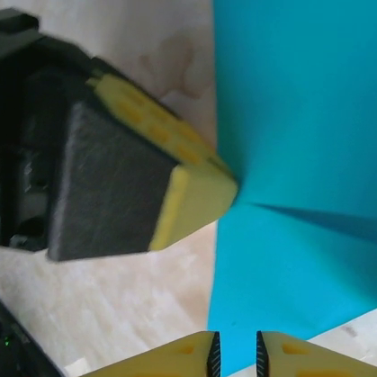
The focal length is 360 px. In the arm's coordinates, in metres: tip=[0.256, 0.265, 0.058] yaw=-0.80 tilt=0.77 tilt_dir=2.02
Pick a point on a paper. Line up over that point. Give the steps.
Paper: at (354, 130)
Where the gripper would land: (326, 290)
Gap right in the image ≈ 0.006 m
Gap up in the image ≈ 0.056 m
Image right, in the arm's axes = (cos(yaw), sin(yaw)) = (cos(-0.80), sin(-0.80)) = (0.697, -0.717)
Image up, in the arm's axes = (-sin(yaw), cos(yaw)) = (0.717, 0.697)
Move = gap right × image right + gap up × image up = 0.006 × (0.697, -0.717) + 0.056 × (0.717, 0.697) = (0.044, 0.035) m
Target = tip + move = (0.256, 0.265) + (0.044, 0.035) = (0.300, 0.300) m
Distance to move = √(0.044² + 0.035²) = 0.056 m
Lined up to begin with (within 0.02 m)? 0.056 ≥ 0.02, so no
